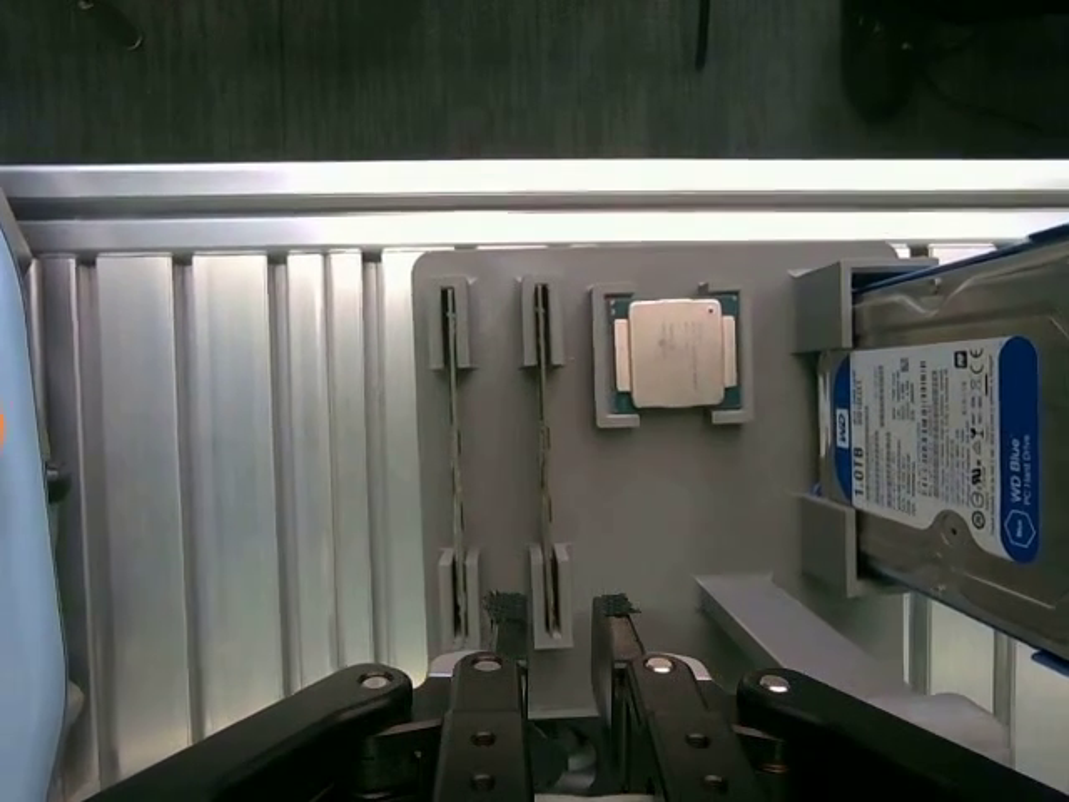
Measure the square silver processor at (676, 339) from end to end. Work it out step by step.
Real span ≈ 4.3 cm
Edges: (675, 299), (678, 406)
Span in pixels = √((678 − 675)² + (406 − 299)²) = 107 px
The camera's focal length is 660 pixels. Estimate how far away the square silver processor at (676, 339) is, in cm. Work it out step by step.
Depth = focal length × real span / span in pixels = 660 × 4.3 / 107 = 26.5 cm
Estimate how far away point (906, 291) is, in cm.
21.3
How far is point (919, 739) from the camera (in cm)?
8.5
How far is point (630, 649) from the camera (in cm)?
12.0
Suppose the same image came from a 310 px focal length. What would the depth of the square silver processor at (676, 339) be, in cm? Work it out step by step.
Depth = focal length × real span / span in pixels = 310 × 4.3 / 107 = 12.5 cm
